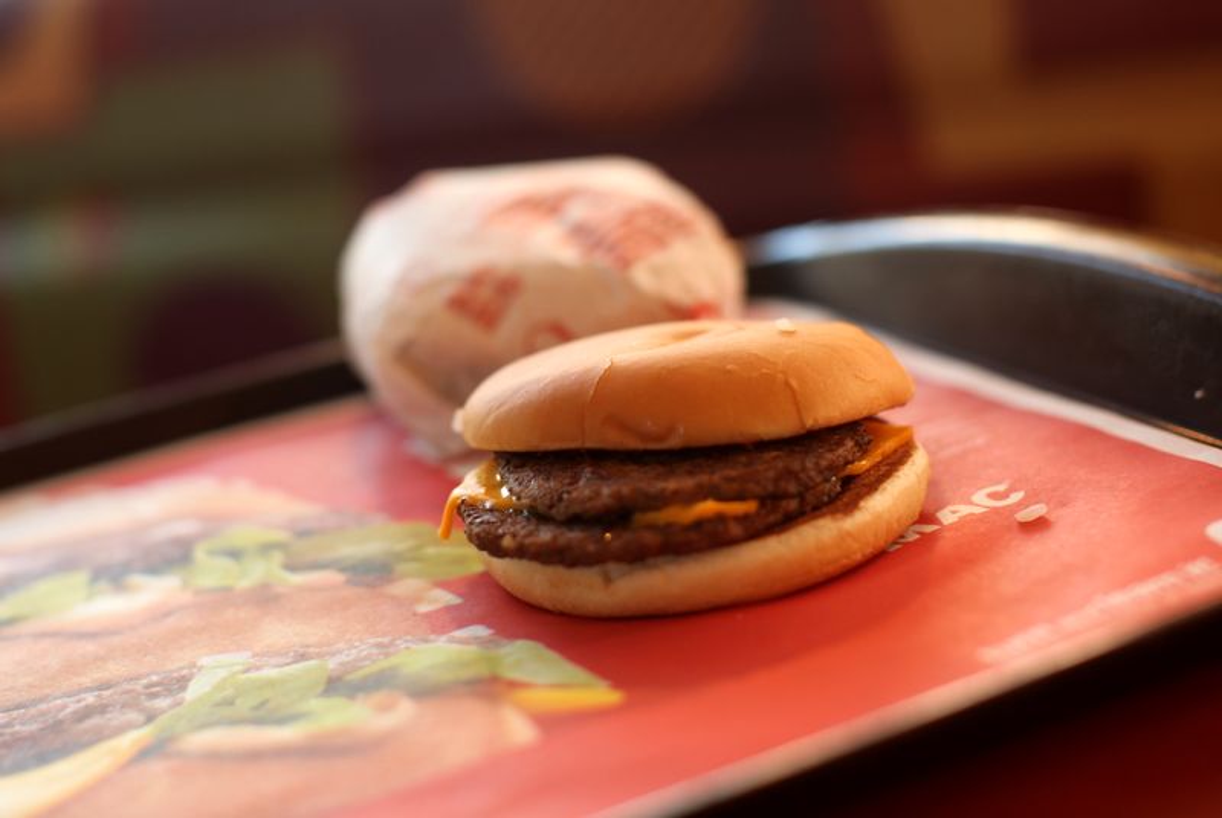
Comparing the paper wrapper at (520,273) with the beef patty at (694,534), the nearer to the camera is the beef patty.
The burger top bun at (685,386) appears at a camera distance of 40.7 centimeters.
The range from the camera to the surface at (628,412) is 40.7 centimeters.
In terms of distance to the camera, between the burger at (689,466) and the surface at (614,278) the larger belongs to the surface at (614,278).
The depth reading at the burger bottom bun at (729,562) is 39.9 centimeters.
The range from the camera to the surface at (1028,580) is 39.5 centimeters.
